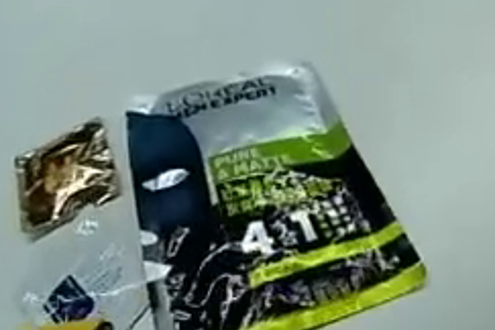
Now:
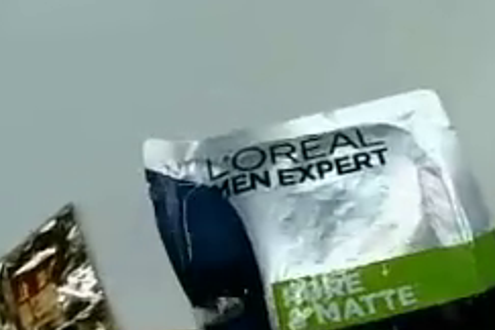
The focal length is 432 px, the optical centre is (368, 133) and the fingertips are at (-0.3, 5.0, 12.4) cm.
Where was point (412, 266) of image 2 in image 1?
[290, 144]
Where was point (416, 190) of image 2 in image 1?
[294, 106]
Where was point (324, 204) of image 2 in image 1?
[238, 116]
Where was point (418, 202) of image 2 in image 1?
[295, 112]
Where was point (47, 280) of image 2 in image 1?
[72, 161]
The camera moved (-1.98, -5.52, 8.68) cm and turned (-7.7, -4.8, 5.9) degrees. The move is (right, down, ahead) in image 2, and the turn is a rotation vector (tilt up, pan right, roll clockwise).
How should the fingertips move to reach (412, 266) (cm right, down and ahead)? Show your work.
In image 1: (290, 144)
Lens distortion: small
Corrected for the turn = (290, 144) rotated by (7.7, 4.8, -5.9) degrees = (325, 92)
Parallax in y = 92 − 266 = -174 px
Pixels from centre = 92 − 133 = -41 px
Depth = (focal length × move down − pixels from centre × move ahead) ÷ parallax = (432 × (-5.52) − (-41) × 8.68) ÷ (-174) = (-2384.64 − (-355.88)) ÷ (-174) = -2028.76 ÷ (-174) = 11.7 cm
Right of the camera = (x − centre x) × depth ÷ focal length = (412 − 368) × 11.7 ÷ 432 = 1.2 cm
Down from the camera = (y − centre y) × depth ÷ focal length = (266 − 133) × 11.7 ÷ 432 = 3.6 cm
From the fingertips = (right, down, depth) − fingertips = (1.2, 3.6, 11.7) − (-0.3, 5.0, 12.4) = (1.5, -1.4, -0.7) cm
Between the fingers? maybe
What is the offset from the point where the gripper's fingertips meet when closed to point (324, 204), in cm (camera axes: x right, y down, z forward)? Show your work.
In image 1: (238, 116)
Lens distortion: small
Corrected for the turn = (238, 116) rotated by (7.7, 4.8, -5.9) degrees = (271, 70)
Parallax in y = 70 − 204 = -134 px
Pixels from centre = 70 − 133 = -63 px
Depth = (focal length × move down − pixels from centre × move ahead) ÷ parallax = (432 × (-5.52) − (-63) × 8.68) ÷ (-134) = (-2384.64 − (-546.84)) ÷ (-134) = -1837.8 ÷ (-134) = 13.7 cm
Right of the camera = (x − centre x) × depth ÷ focal length = (324 − 368) × 13.7 ÷ 432 = -1.4 cm
Down from the camera = (y − centre y) × depth ÷ focal length = (204 − 133) × 13.7 ÷ 432 = 2.3 cm
From the fingertips = (right, down, depth) − fingertips = (-1.4, 2.3, 13.7) − (-0.3, 5.0, 12.4) = (-1.1, -2.7, 1.3) cm
Between the fingers? no
